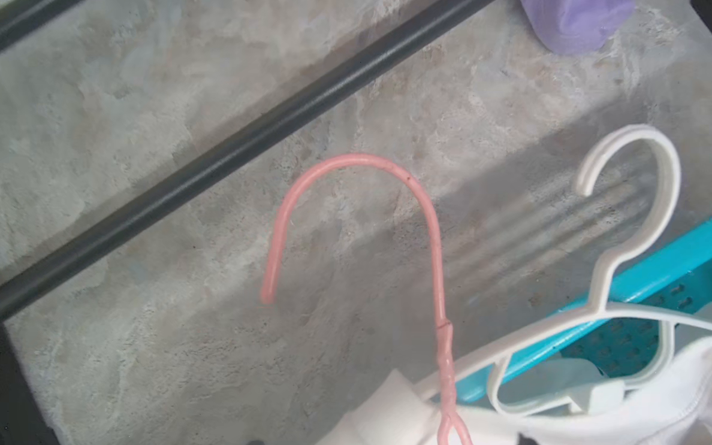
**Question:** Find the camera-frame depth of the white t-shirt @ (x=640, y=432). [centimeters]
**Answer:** 15.9 cm

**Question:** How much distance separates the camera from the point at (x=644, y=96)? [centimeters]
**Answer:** 25.2 cm

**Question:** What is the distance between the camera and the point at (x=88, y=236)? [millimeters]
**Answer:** 259 mm

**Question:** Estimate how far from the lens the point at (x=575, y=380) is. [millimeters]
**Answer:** 149 mm

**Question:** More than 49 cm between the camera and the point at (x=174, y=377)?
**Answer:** no

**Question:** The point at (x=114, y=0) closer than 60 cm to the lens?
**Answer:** yes

